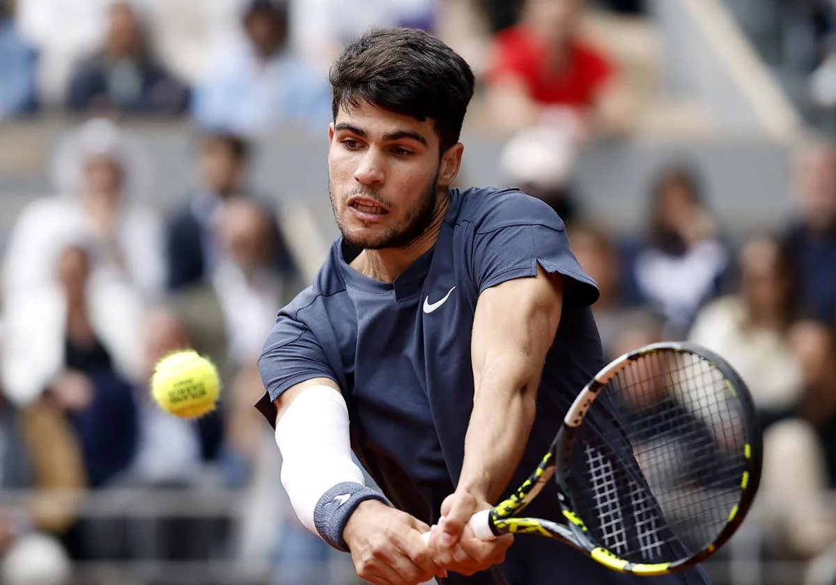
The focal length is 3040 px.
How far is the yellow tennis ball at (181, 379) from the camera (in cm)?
974.2
